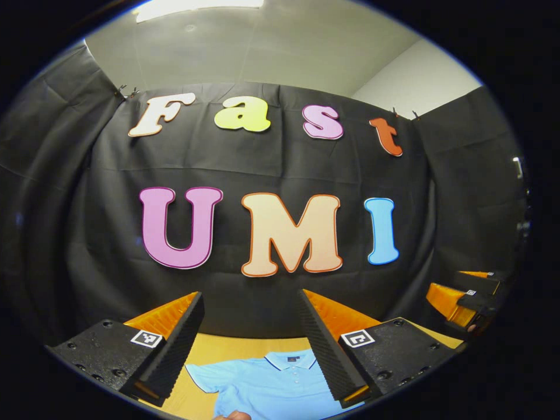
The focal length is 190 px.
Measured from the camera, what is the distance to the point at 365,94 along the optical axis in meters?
1.96

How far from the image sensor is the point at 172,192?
0.56 metres

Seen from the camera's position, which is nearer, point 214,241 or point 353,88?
point 214,241

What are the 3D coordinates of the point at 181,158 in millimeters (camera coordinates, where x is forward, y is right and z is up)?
(614, -370, 226)

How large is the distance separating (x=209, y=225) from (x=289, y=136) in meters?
0.51

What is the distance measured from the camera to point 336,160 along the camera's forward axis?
71.1cm

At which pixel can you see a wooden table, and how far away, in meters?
(230, 349), 0.433 meters

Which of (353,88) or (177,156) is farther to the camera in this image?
(353,88)

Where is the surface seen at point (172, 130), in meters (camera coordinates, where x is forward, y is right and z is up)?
(0.647, -0.452, 0.400)

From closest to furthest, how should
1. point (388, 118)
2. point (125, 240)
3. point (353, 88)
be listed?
point (125, 240) < point (388, 118) < point (353, 88)

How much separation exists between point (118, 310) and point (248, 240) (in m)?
0.64

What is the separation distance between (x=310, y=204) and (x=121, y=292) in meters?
0.81

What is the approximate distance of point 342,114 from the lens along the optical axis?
0.81m

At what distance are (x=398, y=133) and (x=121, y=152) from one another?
1.40 m

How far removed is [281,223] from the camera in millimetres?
593

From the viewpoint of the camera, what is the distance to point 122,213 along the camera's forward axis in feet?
1.68

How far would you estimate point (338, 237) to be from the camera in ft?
2.02

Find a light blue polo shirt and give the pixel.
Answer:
(268, 388)

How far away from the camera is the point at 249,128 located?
0.70 metres
